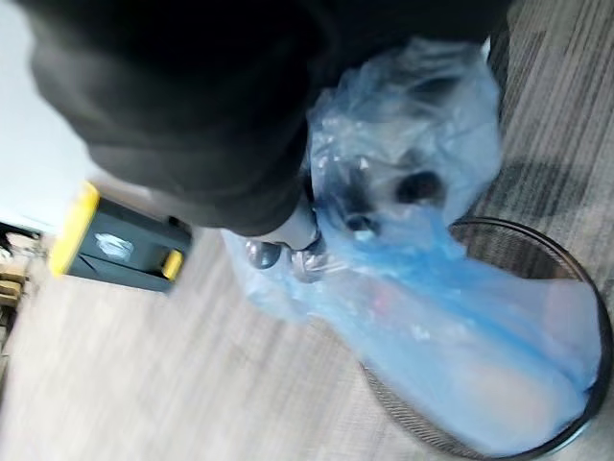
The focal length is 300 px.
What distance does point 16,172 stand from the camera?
1.122 meters

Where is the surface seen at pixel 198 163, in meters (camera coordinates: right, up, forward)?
(-0.021, 0.018, 0.067)

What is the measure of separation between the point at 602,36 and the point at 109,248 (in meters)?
1.401

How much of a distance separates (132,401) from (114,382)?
20.4 cm

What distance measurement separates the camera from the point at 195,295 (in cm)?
103.3

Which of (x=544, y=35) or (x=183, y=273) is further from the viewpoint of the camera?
(x=183, y=273)

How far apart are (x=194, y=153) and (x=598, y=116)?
0.652 meters

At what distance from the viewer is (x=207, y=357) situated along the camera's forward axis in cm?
90.2

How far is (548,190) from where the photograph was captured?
1.549 feet

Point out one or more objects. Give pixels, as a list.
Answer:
- small black wire-mesh bin (537, 423)

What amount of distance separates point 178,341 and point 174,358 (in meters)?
0.056

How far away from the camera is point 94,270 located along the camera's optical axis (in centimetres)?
110.2

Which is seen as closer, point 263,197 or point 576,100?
point 263,197

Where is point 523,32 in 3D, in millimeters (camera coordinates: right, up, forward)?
(444, 410, 575)

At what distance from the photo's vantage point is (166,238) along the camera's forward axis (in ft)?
4.070

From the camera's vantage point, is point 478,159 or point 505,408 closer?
point 478,159

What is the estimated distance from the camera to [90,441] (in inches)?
47.91

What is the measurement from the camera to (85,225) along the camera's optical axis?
1.049m
